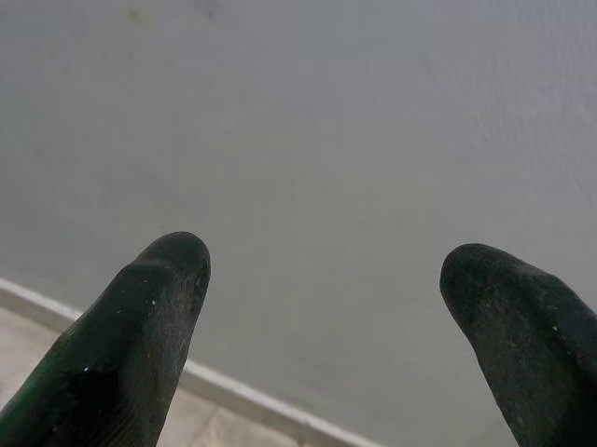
> depth of the point at (310,256)
455 mm.
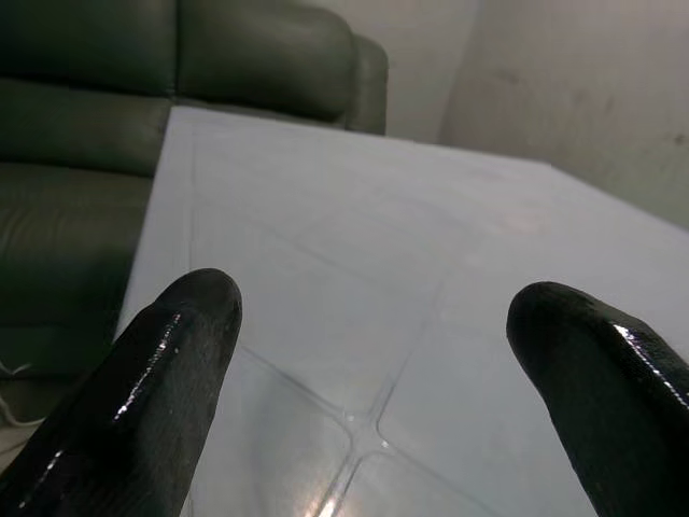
> depth of the point at (155,203)
317 mm.
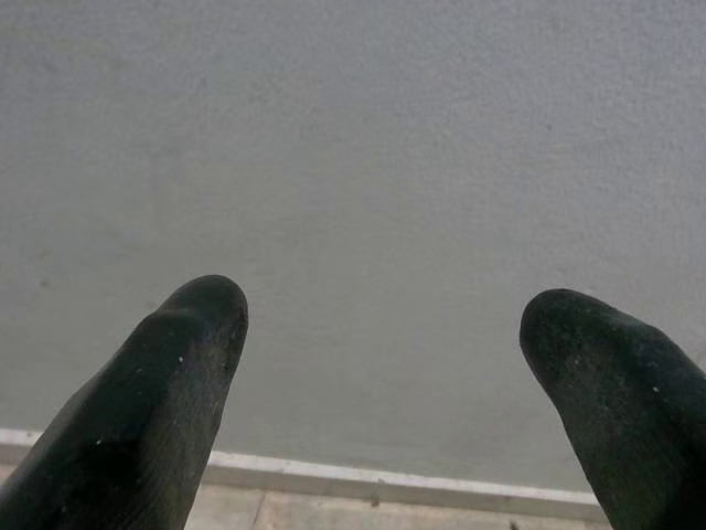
> depth of the point at (402,382)
482 mm.
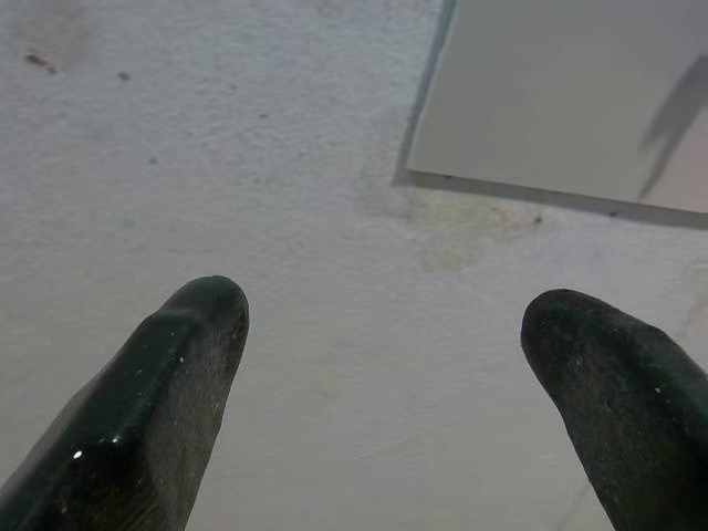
> depth of the point at (316,320)
261 mm.
